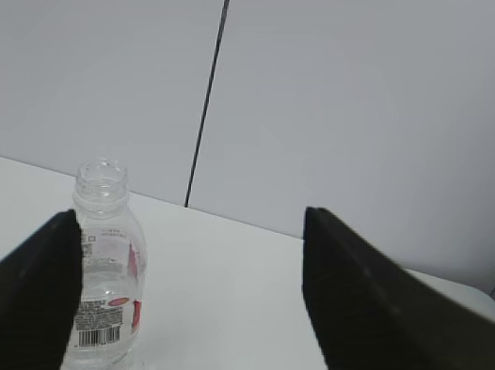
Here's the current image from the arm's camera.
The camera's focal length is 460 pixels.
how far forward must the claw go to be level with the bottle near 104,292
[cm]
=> 11.2
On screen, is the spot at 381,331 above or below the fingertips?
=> below
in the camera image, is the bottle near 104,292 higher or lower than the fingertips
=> lower
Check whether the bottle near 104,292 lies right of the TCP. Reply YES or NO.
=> NO
